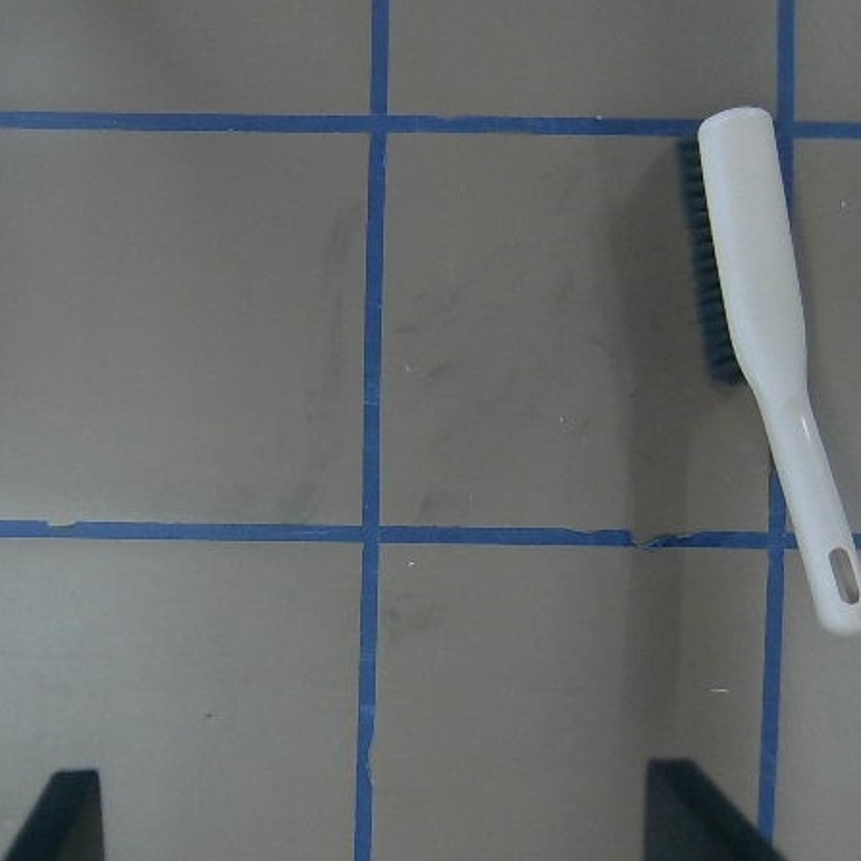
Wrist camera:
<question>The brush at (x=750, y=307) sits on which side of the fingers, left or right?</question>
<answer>right</answer>
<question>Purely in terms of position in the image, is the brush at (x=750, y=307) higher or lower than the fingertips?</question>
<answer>higher</answer>
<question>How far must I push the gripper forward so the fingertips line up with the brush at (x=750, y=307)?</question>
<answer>32.0 centimeters</answer>
